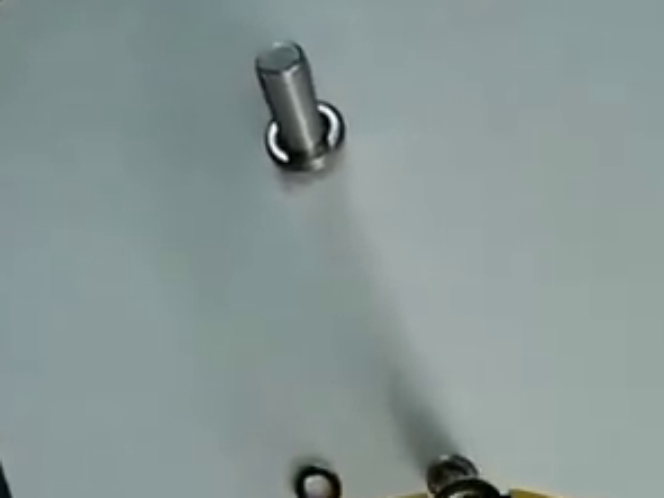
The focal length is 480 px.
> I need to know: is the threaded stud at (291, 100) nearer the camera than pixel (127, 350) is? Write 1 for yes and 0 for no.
1
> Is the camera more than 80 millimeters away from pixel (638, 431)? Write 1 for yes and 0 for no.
1
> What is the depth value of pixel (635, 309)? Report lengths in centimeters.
17.1
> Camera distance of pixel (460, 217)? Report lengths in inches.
7.7
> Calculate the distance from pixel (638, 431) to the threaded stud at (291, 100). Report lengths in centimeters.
18.9
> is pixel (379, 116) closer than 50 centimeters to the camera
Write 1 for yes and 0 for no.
1
